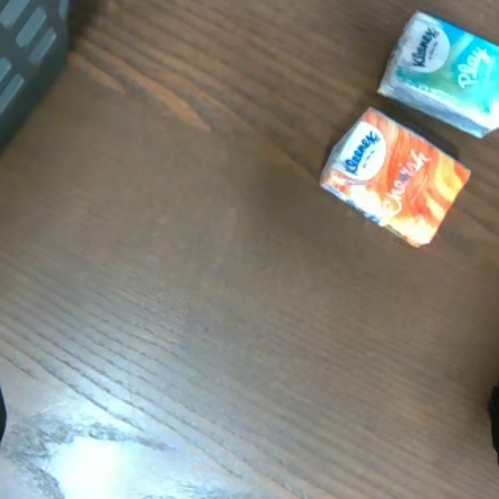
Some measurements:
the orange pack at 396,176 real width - 7.5 cm
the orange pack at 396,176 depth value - 29.8 cm
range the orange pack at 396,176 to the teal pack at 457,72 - 7.5 cm
